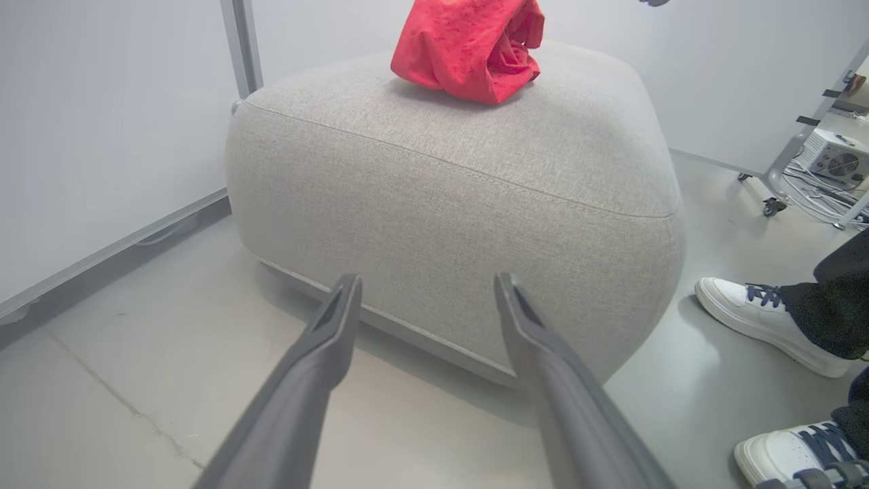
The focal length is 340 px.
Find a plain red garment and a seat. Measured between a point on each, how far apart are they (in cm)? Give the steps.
Plain red garment: at (468, 47), depth ~ 32.0 cm
Seat: at (441, 190), depth ~ 30.6 cm
Gap in the image plane ~ 14.3 cm
Depth gap = 32.0 - 30.6 = 1.4 cm
Total distance = sqrt(gap in the image plane**2 + depth gap**2) = sqrt(14.3**2 + 1.4**2) = 14.4 cm
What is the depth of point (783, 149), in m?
1.007
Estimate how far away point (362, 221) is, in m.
0.350
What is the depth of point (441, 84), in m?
0.336
